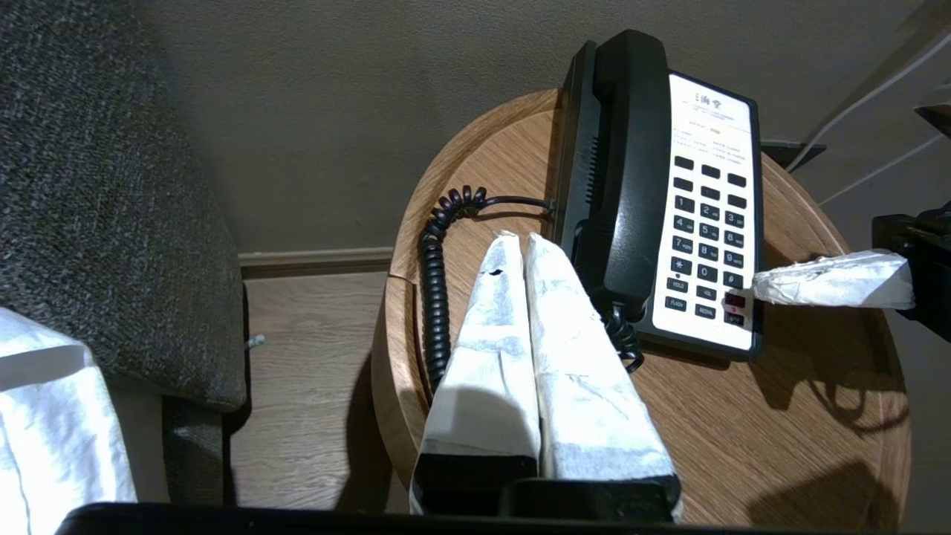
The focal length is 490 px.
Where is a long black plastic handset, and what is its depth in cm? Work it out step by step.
Position in the image: (619, 236)
Edges: (593, 170), (668, 178)
Span in the image = √((668 − 593)² + (178 − 170)²) = 75 px
Actual span ≈ 4.6 cm
Depth = focal length × actual span ÷ span in the image = 490 × 4.6 ÷ 75 = 30.1 cm
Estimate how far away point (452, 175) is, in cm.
35.1
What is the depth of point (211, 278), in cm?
54.6
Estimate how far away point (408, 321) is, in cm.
29.7
